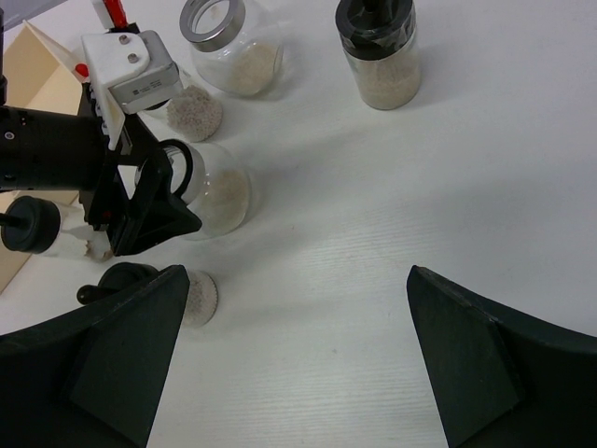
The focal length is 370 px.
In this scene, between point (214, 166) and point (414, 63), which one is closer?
point (414, 63)

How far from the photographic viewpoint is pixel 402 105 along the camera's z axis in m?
0.376

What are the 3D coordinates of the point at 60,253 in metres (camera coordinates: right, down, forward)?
(-0.267, 0.035, 0.413)

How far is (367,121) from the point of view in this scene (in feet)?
1.268

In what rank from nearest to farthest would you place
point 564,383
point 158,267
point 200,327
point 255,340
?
point 564,383, point 255,340, point 200,327, point 158,267

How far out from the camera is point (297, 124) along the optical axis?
0.416 metres

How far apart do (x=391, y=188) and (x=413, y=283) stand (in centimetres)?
23.3

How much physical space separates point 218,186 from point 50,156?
160mm

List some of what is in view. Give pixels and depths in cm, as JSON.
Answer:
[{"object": "black-capped jar", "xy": [379, 52], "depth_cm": 29.6}]

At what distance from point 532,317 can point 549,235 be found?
27.0 cm

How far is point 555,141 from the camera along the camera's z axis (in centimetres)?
32.0

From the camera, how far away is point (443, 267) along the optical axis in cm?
33.1

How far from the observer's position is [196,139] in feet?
1.484

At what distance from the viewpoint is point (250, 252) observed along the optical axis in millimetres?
404

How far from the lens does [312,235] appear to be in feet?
1.252

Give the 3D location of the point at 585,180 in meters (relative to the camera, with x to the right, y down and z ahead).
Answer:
(0.244, -0.035, 0.306)

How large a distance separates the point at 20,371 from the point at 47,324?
0.091 ft

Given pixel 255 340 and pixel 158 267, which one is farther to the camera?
pixel 158 267
